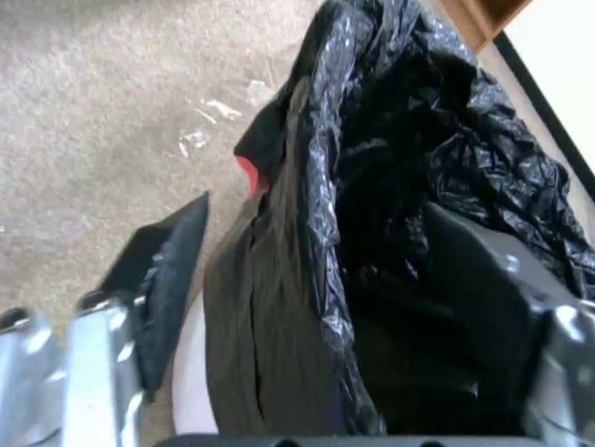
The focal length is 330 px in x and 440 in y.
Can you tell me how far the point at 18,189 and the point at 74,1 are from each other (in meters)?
0.192

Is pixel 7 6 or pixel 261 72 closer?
pixel 7 6

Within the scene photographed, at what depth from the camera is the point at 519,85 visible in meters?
1.407

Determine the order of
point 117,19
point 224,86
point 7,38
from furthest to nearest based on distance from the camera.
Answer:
point 224,86
point 117,19
point 7,38

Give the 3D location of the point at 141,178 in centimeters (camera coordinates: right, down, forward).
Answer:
(-17.2, -3.8, 36.3)

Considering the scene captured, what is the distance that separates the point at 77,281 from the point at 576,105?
176.8 cm

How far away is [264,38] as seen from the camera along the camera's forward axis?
1.838 ft

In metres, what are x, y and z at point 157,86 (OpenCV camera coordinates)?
(-0.175, -0.129, 0.411)

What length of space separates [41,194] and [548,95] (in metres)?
1.742

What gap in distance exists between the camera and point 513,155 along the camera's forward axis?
0.797 feet

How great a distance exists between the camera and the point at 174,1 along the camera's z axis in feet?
1.541

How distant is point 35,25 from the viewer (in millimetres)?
345

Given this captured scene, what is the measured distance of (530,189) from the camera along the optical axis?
0.810ft

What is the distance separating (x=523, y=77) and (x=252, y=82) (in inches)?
55.21

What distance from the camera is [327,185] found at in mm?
110

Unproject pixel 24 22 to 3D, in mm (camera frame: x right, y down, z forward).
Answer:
(-288, -159, 339)

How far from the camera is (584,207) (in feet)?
4.452

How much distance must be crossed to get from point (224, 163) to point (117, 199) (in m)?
0.135

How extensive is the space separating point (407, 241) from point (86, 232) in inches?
11.85

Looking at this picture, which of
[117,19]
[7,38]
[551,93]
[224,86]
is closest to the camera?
[7,38]

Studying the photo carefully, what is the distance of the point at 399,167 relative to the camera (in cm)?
27.1

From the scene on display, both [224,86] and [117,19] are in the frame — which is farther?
[224,86]

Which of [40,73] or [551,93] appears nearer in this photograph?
[40,73]
